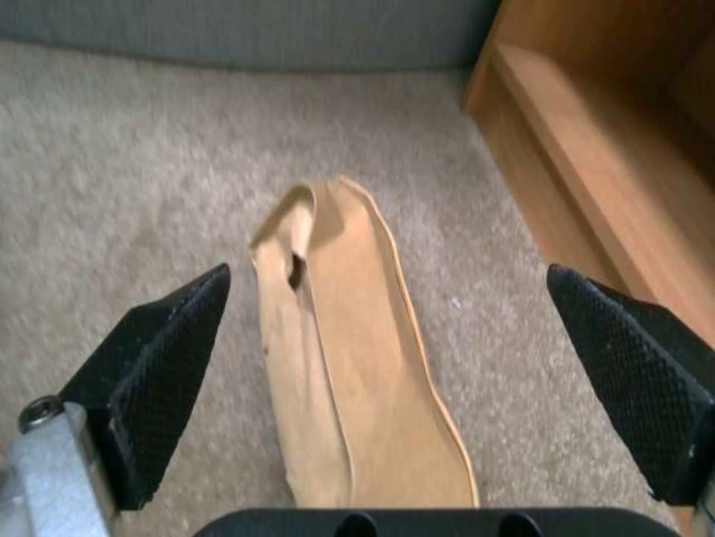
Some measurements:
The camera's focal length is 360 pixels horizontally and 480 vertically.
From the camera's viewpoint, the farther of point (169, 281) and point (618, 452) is point (618, 452).
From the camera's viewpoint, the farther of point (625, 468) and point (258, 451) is point (625, 468).
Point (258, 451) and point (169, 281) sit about 123 mm from each other.
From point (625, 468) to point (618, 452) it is 11 mm.
